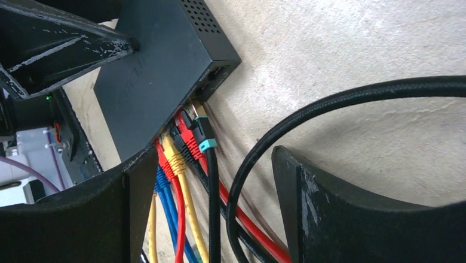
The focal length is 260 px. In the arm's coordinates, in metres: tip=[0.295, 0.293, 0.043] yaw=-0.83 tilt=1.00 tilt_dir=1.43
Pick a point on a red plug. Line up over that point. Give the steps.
Red plug: at (185, 128)
Going straight down, the gripper lands at: (247, 159)
Gap right in the image ≈ -0.040 m
Gap up in the image ≈ 0.019 m
Image right, in the arm's axes = (cos(yaw), sin(yaw)) = (cos(-0.83), sin(-0.83)) = (0.675, -0.738)
Image up, in the arm's axes = (-sin(yaw), cos(yaw)) = (0.738, 0.675)
Move = gap right · image right + gap up · image up = -0.040 · (0.675, -0.738) + 0.019 · (0.738, 0.675) = (-0.013, 0.042) m
New position = tip + move = (0.295, 0.293) + (-0.013, 0.042) = (0.282, 0.335) m
Distance to move = √((-0.013)² + 0.042²) = 0.044 m
Already lined up (within 0.02 m)? 0.044 ≥ 0.02, so no
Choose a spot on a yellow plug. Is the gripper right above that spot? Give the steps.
Yellow plug: at (173, 155)
Going straight down, the gripper lands at: (247, 159)
Gap right in the image ≈ -0.056 m
Gap up in the image ≈ -0.003 m
Image right, in the arm's axes = (cos(yaw), sin(yaw)) = (cos(-0.83), sin(-0.83)) = (0.675, -0.738)
Image up, in the arm's axes = (-sin(yaw), cos(yaw)) = (0.738, 0.675)
Move = gap right · image right + gap up · image up = -0.056 · (0.675, -0.738) + (-0.003) · (0.738, 0.675) = (-0.040, 0.039) m
New position = tip + move = (0.295, 0.293) + (-0.040, 0.039) = (0.255, 0.332) m
Distance to move = √((-0.040)² + 0.039²) = 0.056 m
Lined up (within 0.02 m)? 0.056 ≥ 0.02, so no
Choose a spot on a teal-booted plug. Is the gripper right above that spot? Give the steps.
Teal-booted plug: at (204, 136)
Going straight down, the gripper lands at: (247, 159)
Gap right in the image ≈ -0.018 m
Gap up in the image ≈ 0.016 m
Image right, in the arm's axes = (cos(yaw), sin(yaw)) = (cos(-0.83), sin(-0.83)) = (0.675, -0.738)
Image up, in the arm's axes = (-sin(yaw), cos(yaw)) = (0.738, 0.675)
Move = gap right · image right + gap up · image up = -0.018 · (0.675, -0.738) + 0.016 · (0.738, 0.675) = (0.000, 0.024) m
New position = tip + move = (0.295, 0.293) + (0.000, 0.024) = (0.295, 0.317) m
Distance to move = √(0.000² + 0.024²) = 0.024 m
Lined up (within 0.02 m)? 0.024 ≥ 0.02, so no
